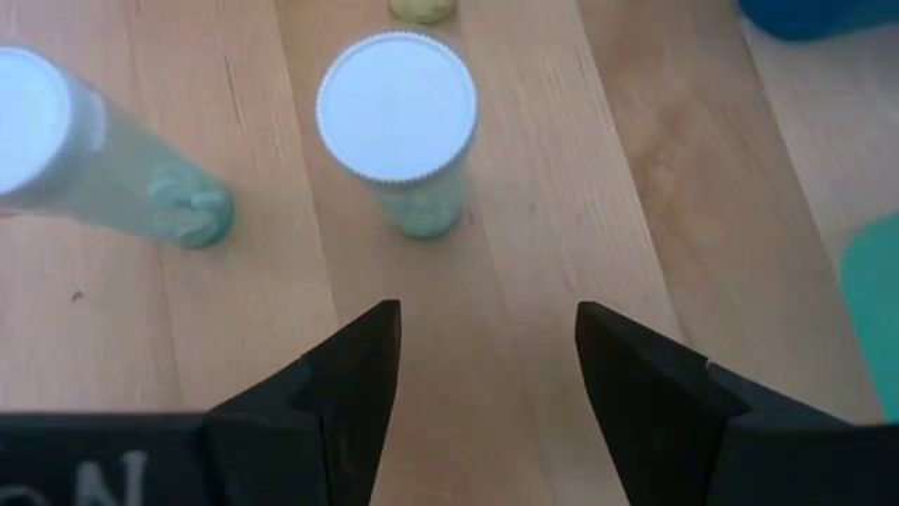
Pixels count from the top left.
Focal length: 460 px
If you average the pixel positions of the small pale bottle seen at [92, 170] and the white cap seen at [398, 96], is the result to the right or left of the white cap seen at [398, 96]? -> Left.
In a frame centered on the white cap seen at [398, 96] with image x pointing right, is the x coordinate of the small pale bottle seen at [92, 170] positive or negative? -> Negative.
